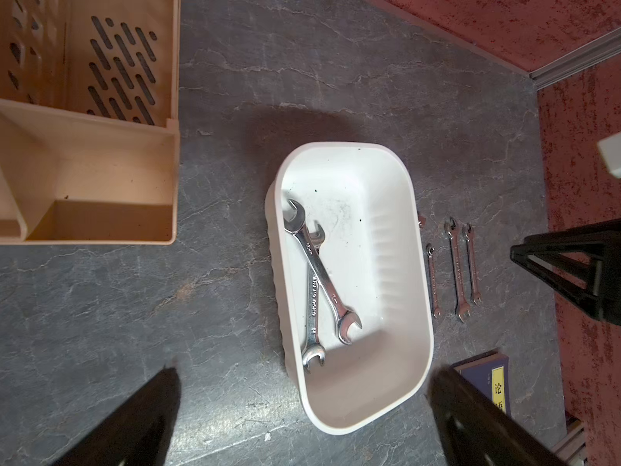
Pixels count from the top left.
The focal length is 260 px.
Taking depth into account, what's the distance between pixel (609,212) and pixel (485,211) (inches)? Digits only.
12.2

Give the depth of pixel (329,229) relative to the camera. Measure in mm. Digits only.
314

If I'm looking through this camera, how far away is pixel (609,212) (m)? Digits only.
0.546

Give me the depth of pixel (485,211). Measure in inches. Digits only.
18.5

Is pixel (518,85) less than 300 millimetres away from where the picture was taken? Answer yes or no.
no

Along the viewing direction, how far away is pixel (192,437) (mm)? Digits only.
233

